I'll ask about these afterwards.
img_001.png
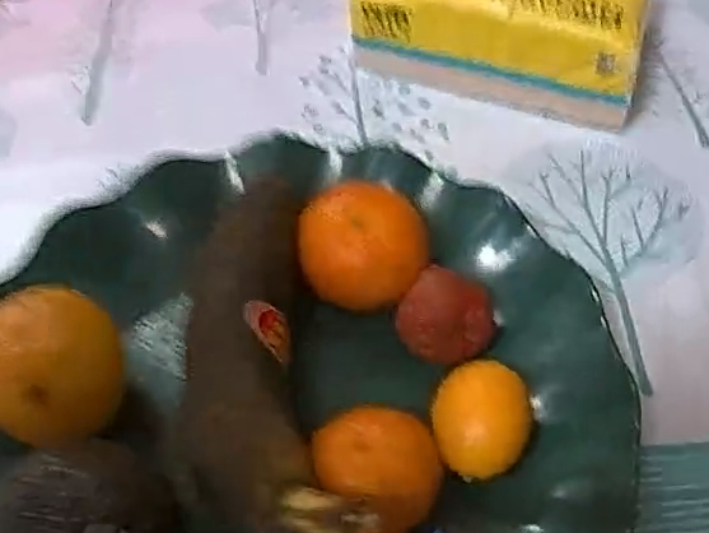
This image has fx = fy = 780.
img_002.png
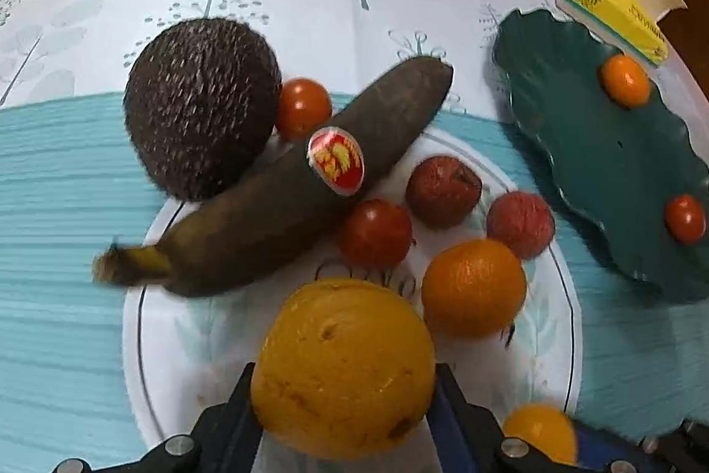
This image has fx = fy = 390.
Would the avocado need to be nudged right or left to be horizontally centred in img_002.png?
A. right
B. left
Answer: A
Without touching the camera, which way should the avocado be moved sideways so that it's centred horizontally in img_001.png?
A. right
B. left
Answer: A
